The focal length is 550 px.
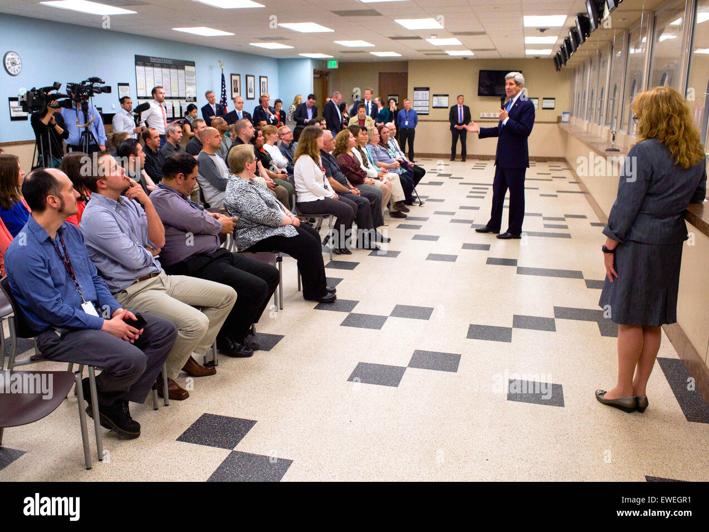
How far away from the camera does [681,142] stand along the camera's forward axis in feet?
7.60

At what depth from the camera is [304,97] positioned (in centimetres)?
1790

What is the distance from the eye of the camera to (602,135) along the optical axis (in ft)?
30.9

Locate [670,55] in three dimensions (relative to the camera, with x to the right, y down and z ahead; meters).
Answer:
(3.35, -2.22, 5.84)

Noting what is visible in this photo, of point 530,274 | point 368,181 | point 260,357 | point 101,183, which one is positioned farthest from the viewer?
point 368,181

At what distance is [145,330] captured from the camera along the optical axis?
245cm

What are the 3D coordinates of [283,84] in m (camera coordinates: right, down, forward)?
(-2.32, -5.92, 18.04)

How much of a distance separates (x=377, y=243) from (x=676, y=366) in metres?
3.39

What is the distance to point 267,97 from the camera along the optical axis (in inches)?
452

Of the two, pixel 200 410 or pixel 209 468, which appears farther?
pixel 200 410

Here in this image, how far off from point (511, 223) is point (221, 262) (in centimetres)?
387

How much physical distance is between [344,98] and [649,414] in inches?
741

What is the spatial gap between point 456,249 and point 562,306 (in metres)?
1.78

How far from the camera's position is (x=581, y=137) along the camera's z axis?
9572mm

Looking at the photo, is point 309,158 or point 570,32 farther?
point 570,32

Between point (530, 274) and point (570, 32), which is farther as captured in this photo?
point (570, 32)

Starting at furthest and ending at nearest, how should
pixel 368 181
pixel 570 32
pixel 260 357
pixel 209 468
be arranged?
pixel 570 32 → pixel 368 181 → pixel 260 357 → pixel 209 468

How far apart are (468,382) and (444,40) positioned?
36.6 ft

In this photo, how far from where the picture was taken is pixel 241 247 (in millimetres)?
3876

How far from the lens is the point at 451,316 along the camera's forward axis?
12.8 ft

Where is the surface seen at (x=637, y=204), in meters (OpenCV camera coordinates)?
(1.22, -0.26, 2.38)

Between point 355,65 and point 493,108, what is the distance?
567 centimetres

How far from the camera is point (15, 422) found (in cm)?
187
